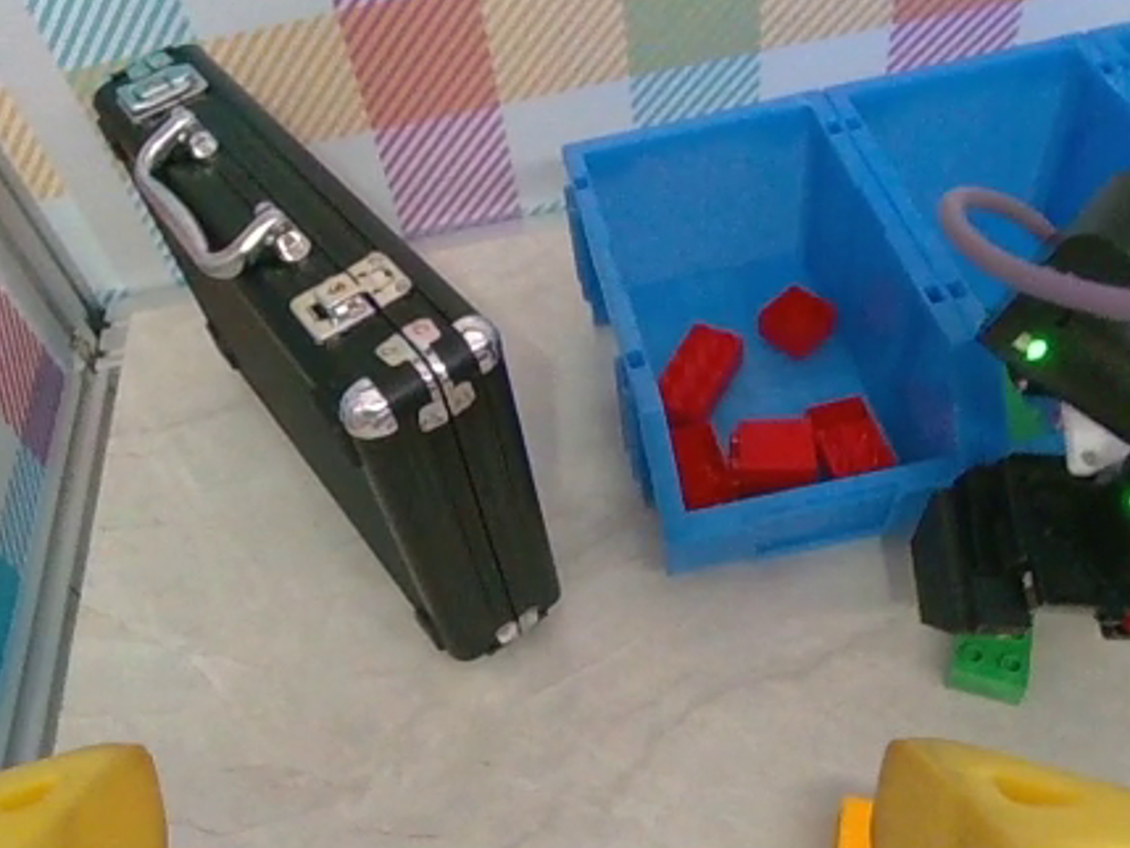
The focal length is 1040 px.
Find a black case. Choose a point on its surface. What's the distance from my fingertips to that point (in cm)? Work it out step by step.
Where the fingertips would meet: at (515, 797), depth ≈ 9.3 cm
Black case: at (338, 391), depth ≈ 36.5 cm
Forward = object depth − fingertip depth = 36.5 − 9.3 = 27.2 cm
Right of the fingertips ≈ -6.0 cm
Down from the fingertips ≈ -4.1 cm
Straight-line distance = √(forward² + right² + down²) = √(27.2² + (-6.0)² + (-4.1)²) = 28.2 cm
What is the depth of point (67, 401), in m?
0.740
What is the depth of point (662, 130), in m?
0.584
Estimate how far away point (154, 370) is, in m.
0.695
